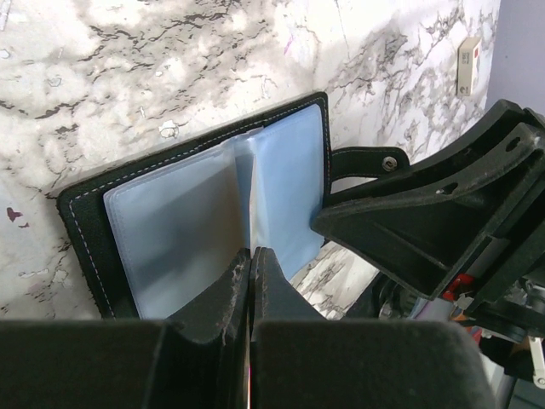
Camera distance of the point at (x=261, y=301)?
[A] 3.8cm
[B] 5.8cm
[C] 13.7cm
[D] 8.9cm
[D]
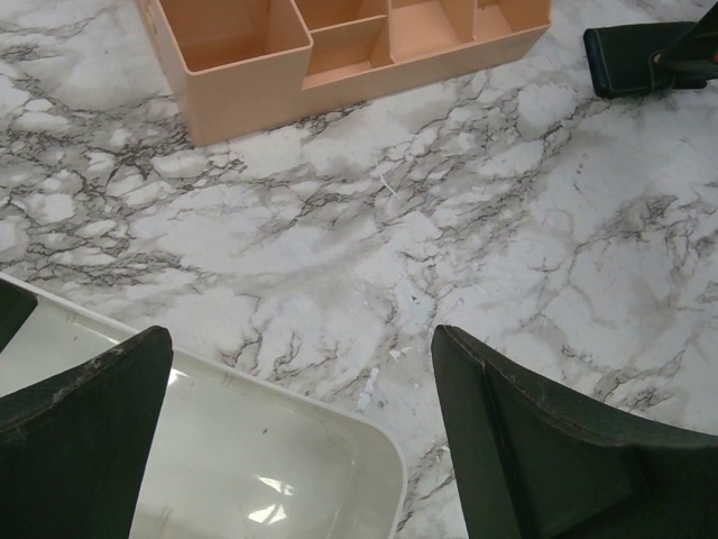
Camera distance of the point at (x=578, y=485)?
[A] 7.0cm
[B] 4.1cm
[A]
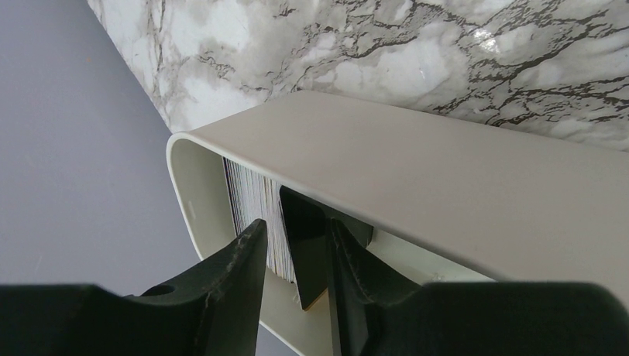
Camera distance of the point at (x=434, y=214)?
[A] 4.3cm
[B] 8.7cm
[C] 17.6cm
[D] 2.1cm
[B]
